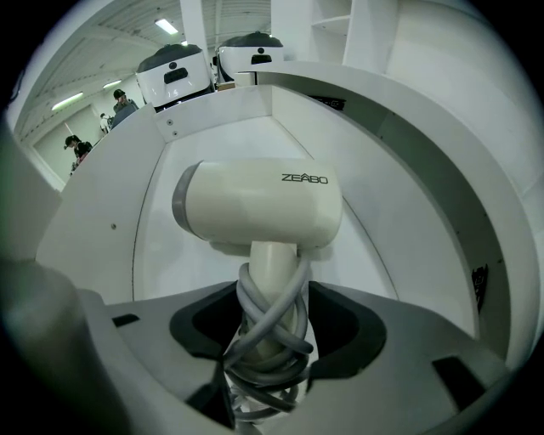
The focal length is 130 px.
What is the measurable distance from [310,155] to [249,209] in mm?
164

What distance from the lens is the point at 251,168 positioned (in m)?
0.086

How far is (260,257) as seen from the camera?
0.293 feet

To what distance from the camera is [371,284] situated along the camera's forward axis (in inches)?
4.27

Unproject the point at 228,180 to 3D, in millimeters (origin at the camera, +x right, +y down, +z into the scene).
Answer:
(-30, -25, 82)

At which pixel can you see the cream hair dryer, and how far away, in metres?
(260, 204), 0.080 metres

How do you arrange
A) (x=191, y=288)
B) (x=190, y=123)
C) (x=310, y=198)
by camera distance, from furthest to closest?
(x=190, y=123) > (x=191, y=288) > (x=310, y=198)

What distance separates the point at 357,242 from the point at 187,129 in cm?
40.6

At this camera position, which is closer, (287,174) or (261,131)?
(287,174)

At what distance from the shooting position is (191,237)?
0.134m

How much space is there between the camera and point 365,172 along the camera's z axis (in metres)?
0.101

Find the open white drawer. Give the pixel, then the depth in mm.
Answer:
[375, 222], 109 mm

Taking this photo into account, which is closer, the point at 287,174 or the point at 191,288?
the point at 287,174

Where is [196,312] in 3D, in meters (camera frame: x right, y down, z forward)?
(-0.038, 0.047, 0.050)

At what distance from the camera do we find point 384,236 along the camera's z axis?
0.101m

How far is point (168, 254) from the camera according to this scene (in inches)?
4.84

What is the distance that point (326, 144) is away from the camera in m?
0.142

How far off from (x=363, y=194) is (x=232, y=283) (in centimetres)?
14.7

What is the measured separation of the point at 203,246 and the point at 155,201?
5.02 inches
